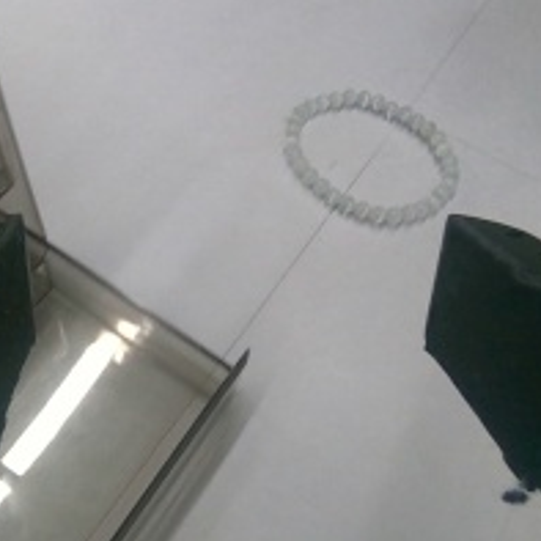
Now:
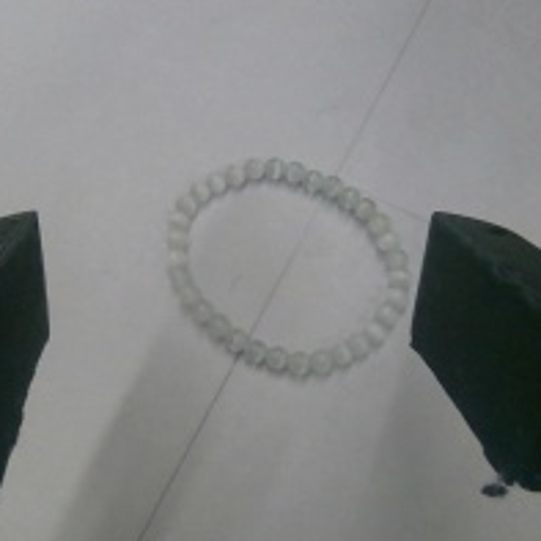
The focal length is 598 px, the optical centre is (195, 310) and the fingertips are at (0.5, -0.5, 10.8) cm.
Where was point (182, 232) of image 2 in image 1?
[297, 126]
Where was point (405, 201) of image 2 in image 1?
[455, 132]
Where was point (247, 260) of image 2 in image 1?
[342, 151]
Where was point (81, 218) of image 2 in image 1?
[223, 114]
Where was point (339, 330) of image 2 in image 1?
[407, 200]
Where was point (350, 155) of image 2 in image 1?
[418, 99]
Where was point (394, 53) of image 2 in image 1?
[452, 41]
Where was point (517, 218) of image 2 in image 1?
[536, 153]
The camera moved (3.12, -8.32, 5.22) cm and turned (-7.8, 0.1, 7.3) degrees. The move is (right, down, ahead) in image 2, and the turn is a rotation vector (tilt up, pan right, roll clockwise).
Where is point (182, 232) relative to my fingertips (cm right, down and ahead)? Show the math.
Match in image 1: (297, 126)
Lens distortion: small
Without the rotation = (297, 126) rotated by (7.8, -0.1, -7.3) degrees = (271, 20)
Shift in y = 20 - 232 = -212 px
Pixels from centre = 20 - 310 = -290 px
Depth = (focal length * move down - pixels from centre * move ahead) / shift = (598 * (-8.32) - (-290) * 5.22) / (-212) = (-4975.36 - (-1513.8)) / (-212) = -3461.56 / (-212) = 16.3 cm
Right of the camera = (x - centre x) * depth / focal length = (182 - 195) * 16.3 / 598 = -0.4 cm
Down from the camera = (y - centre y) * depth / focal length = (232 - 310) * 16.3 / 598 = -2.1 cm
From the fingertips = (right, down, depth) - fingertips = (-0.4, -2.1, 16.3) - (0.5, -0.5, 10.8) = (-0.9, -1.6, 5.5) cm
If I closed now, would that point be between the fingertips? no
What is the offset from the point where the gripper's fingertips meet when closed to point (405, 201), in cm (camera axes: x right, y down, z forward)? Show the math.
Match in image 1: (455, 132)
Lens distortion: small
Without the rotation = (455, 132) rotated by (7.8, -0.1, -7.3) degrees = (437, 5)
Shift in y = 5 - 201 = -196 px
Pixels from centre = 5 - 310 = -305 px
Depth = (focal length * move down - pixels from centre * move ahead) / shift = (598 * (-8.32) - (-305) * 5.22) / (-196) = (-4975.36 - (-1592.1)) / (-196) = -3383.26 / (-196) = 17.3 cm
Right of the camera = (x - centre x) * depth / focal length = (405 - 195) * 17.3 / 598 = 6.1 cm
Down from the camera = (y - centre y) * depth / focal length = (201 - 310) * 17.3 / 598 = -3.2 cm
From the fingertips = (right, down, depth) - fingertips = (6.1, -3.2, 17.3) - (0.5, -0.5, 10.8) = (5.6, -2.7, 6.5) cm
If I closed now, would that point be between the fingertips? no
